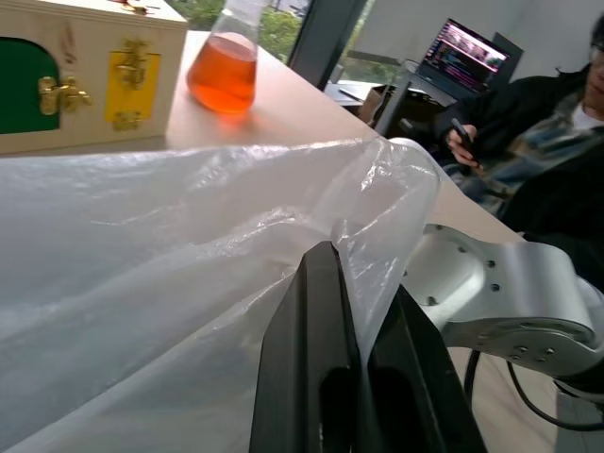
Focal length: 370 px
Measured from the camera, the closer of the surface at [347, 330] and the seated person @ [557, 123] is the surface at [347, 330].
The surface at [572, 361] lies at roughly 191 millimeters from the camera.
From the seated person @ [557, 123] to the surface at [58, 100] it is 1105 millimeters.
